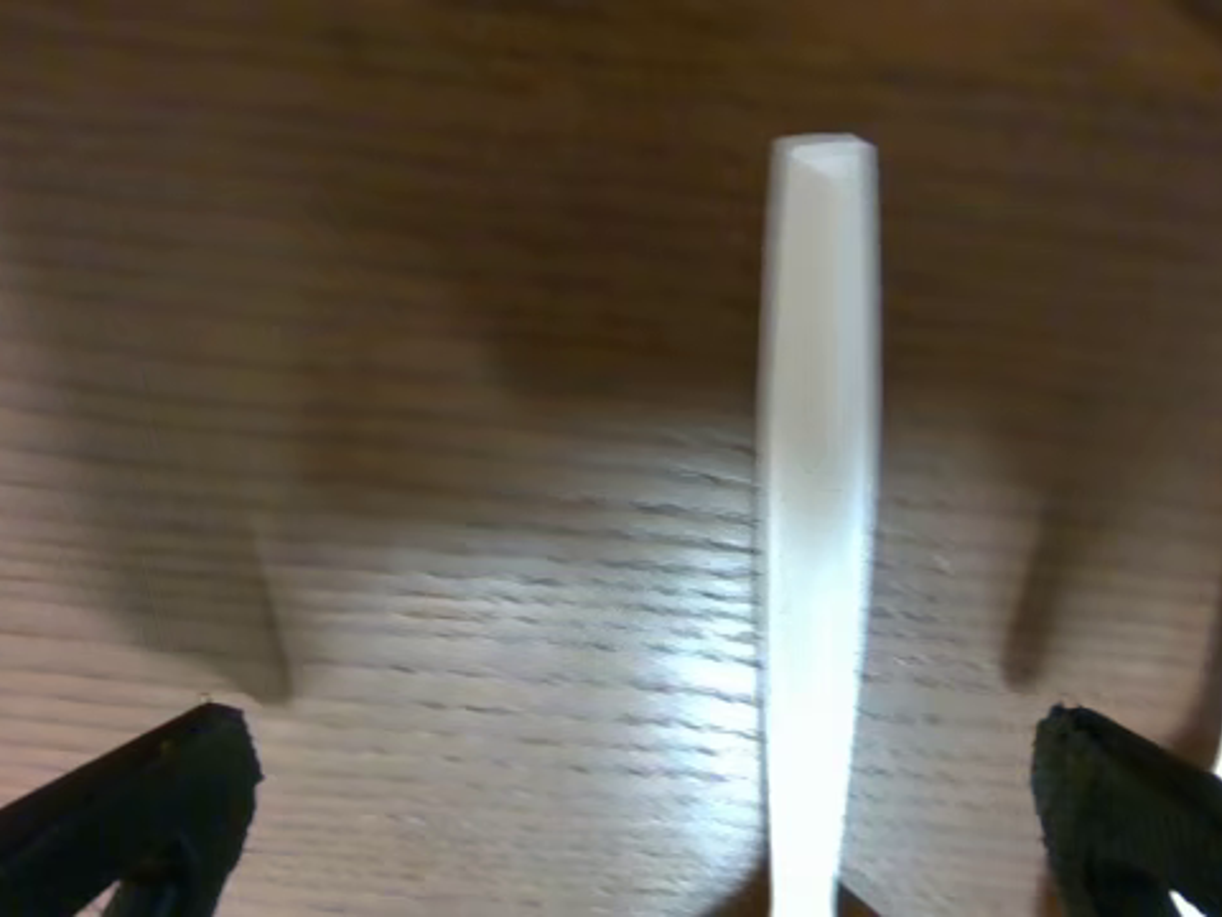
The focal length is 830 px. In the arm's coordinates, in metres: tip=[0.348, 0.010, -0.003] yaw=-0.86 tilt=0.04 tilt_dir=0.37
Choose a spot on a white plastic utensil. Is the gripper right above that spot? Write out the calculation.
White plastic utensil: at (818, 352)
Going straight down, the gripper lands at: (625, 696)
Gap right in the picture ≈ 0.019 m
Gap up in the picture ≈ 0.045 m
Picture right, in the arm's axes = (cos(yaw), sin(yaw)) = (cos(-0.86), sin(-0.86)) = (0.652, -0.758)
Picture up, in the arm's axes = (-sin(yaw), cos(yaw)) = (0.758, 0.652)
Move = gap right × picture right + gap up × picture up = 0.019 × (0.652, -0.758) + 0.045 × (0.758, 0.652) = (0.046, 0.015) m
Target = tip + move = (0.348, 0.010) + (0.046, 0.015) = (0.394, 0.025) m
Length of the move = √(0.046² + 0.015²) = 0.048 m
Lined up (within 0.02 m)? 0.048 ≥ 0.02, so no
